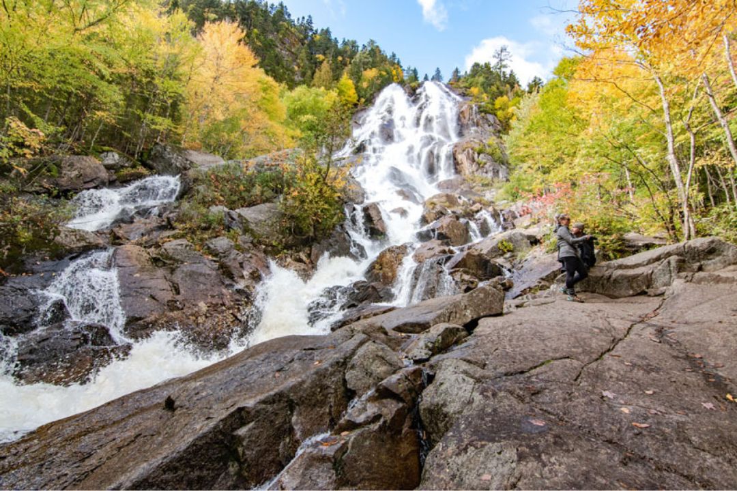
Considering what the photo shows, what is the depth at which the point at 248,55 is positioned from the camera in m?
19.7

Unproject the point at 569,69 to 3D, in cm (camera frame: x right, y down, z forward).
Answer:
(703, -615, 1073)

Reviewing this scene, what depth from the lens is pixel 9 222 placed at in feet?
24.4

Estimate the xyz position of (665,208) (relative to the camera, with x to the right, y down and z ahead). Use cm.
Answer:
(765, -96, 791)

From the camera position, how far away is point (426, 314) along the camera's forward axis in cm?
589

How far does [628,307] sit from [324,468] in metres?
5.94

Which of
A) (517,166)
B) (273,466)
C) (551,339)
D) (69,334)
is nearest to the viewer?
(273,466)

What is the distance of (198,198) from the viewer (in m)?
12.5

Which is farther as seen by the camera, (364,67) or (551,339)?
(364,67)

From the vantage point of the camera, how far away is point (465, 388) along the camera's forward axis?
10.0ft

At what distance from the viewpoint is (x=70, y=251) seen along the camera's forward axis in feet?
26.2

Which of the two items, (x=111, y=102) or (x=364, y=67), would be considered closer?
(x=111, y=102)

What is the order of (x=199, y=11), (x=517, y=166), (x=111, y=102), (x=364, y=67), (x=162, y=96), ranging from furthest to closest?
1. (x=364, y=67)
2. (x=199, y=11)
3. (x=517, y=166)
4. (x=162, y=96)
5. (x=111, y=102)

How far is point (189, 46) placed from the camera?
15648mm

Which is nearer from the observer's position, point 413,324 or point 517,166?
point 413,324

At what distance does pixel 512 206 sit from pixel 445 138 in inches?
751

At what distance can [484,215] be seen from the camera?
1728 cm

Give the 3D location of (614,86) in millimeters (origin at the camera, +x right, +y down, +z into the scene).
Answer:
(6699, -4321, 8352)

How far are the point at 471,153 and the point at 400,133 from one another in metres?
9.81

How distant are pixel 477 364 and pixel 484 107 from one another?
1681 inches

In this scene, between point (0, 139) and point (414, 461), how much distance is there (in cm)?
1193

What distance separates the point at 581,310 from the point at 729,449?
346 cm

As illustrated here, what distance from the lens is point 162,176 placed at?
47.8 ft
